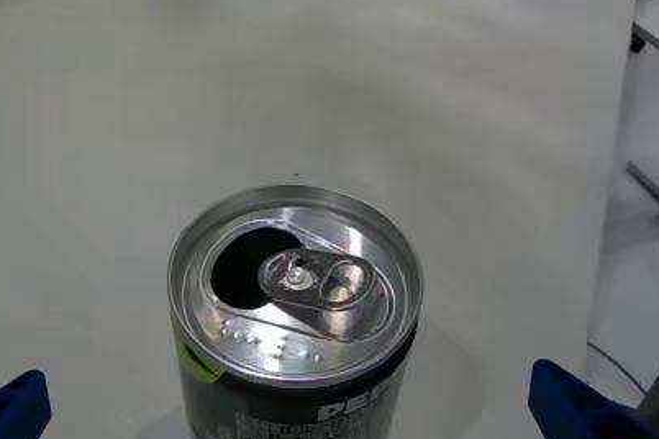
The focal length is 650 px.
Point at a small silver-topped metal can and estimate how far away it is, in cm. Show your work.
Pixel: (294, 343)
Opposite edges: (182, 382), (404, 366)
Span in the image = sqrt((404 - 182)^2 + (382 - 366)^2) = 223 px
Physical span ≈ 4.6 cm
Distance = focal length * physical span / span in the image = 650 * 4.6 / 223 = 13.4 cm
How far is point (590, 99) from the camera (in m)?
0.365
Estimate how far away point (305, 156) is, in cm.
32.1
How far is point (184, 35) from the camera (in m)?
0.403
